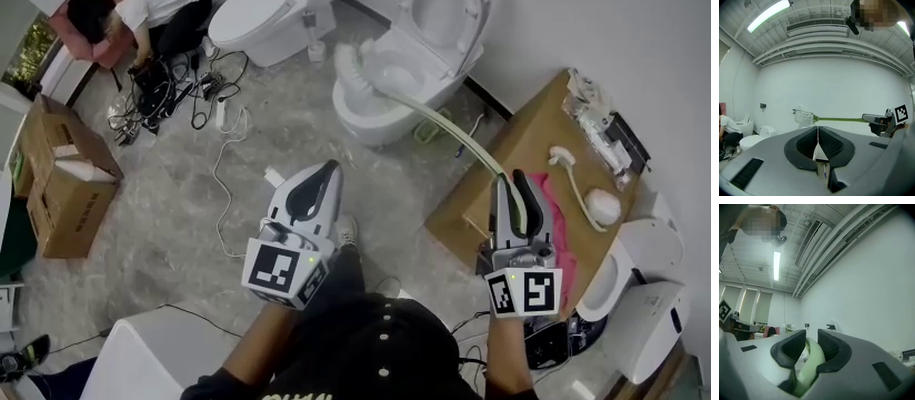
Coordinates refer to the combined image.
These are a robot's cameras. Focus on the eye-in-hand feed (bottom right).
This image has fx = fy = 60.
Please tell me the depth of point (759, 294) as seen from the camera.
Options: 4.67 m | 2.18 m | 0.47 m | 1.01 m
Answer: 2.18 m
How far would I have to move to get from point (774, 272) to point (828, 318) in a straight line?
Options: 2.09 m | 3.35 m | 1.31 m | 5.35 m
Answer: 2.09 m
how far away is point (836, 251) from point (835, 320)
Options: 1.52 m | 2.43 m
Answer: 1.52 m
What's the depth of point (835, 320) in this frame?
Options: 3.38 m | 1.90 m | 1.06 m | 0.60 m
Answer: 1.06 m
